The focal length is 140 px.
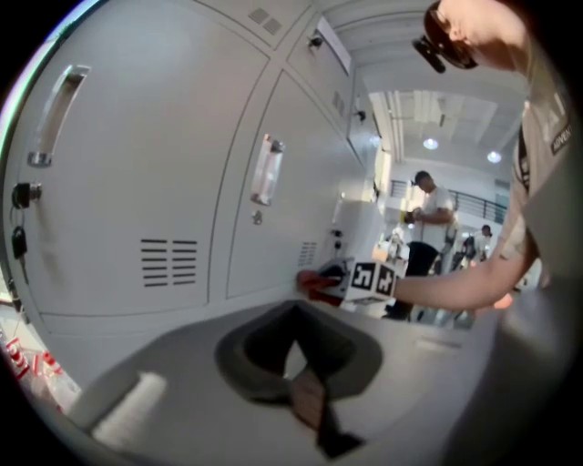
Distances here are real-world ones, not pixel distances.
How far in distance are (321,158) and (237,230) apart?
0.841ft

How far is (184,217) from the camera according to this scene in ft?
0.451

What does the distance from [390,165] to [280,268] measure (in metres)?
7.779

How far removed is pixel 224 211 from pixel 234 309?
17.7 cm

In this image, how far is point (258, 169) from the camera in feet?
0.640

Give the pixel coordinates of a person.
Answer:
[427, 227]

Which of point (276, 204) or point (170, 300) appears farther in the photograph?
point (276, 204)

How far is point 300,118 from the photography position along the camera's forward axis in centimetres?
22.5

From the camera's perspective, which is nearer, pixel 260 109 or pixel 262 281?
pixel 260 109

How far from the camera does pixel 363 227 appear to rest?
66.0 cm

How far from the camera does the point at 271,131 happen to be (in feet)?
0.626

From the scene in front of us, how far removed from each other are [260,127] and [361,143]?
0.509 meters

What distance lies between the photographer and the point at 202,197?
5.82 inches

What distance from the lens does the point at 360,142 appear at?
0.476 m

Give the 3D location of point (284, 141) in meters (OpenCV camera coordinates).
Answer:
(-0.014, -0.161, 0.216)

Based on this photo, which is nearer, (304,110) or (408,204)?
(304,110)

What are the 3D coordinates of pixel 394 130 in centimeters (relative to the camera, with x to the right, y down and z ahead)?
(402.9, -402.3, 391.2)

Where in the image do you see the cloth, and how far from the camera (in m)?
(314, 281), 0.330 m

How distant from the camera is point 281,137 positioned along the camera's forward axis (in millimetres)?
208
